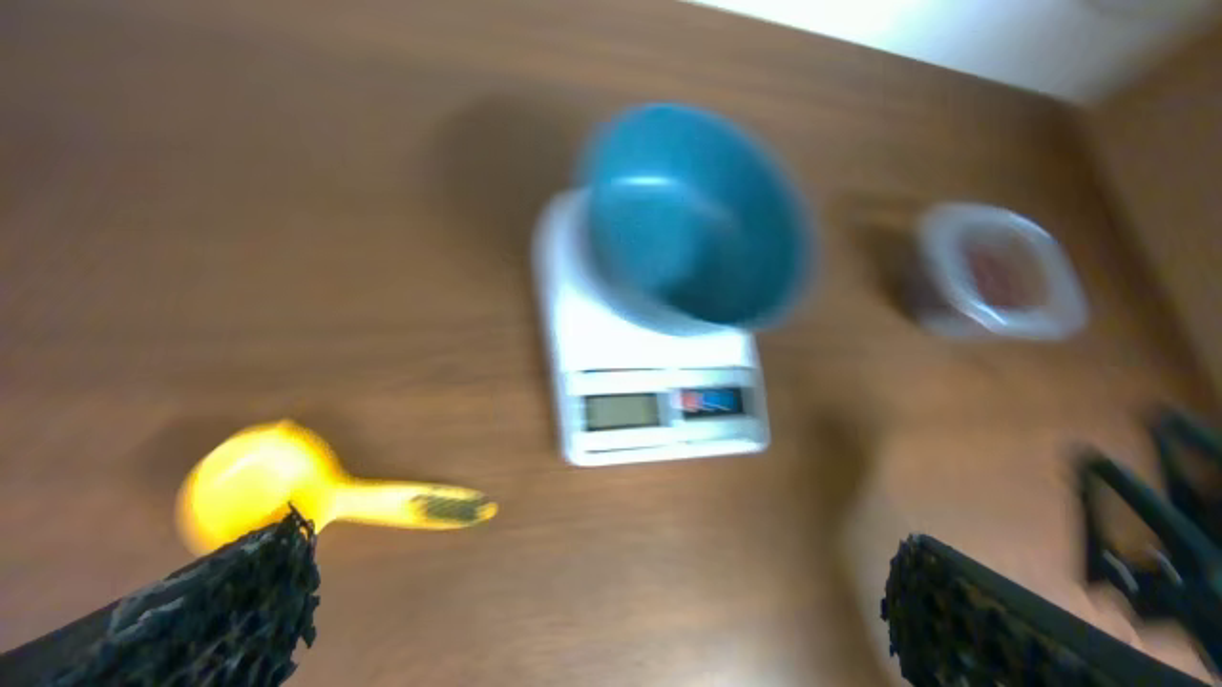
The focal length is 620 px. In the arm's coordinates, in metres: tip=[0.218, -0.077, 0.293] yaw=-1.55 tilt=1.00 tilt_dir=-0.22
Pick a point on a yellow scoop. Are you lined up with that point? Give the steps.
Yellow scoop: pixel (273, 466)
Where the gripper would land if lowered straight down: (416, 649)
Error right in the image: about -0.089 m
Error up in the image: about 0.083 m
Image right, in the arm's axes = (cos(yaw), sin(yaw)) = (cos(-1.55), sin(-1.55)) = (0.021, -1.000)
Image up, in the arm's axes = (-sin(yaw), cos(yaw)) = (1.000, 0.021)
Move = error right * image right + error up * image up = -0.089 * (0.021, -1.000) + 0.083 * (1.000, 0.021) = (0.081, 0.091) m
Goal = tip + move = (0.218, -0.077) + (0.081, 0.091) = (0.299, 0.014) m
Length of the move = sqrt(0.081^2 + 0.091^2) = 0.122 m
Lined up (within 0.02 m)? 0.122 >= 0.02, so no
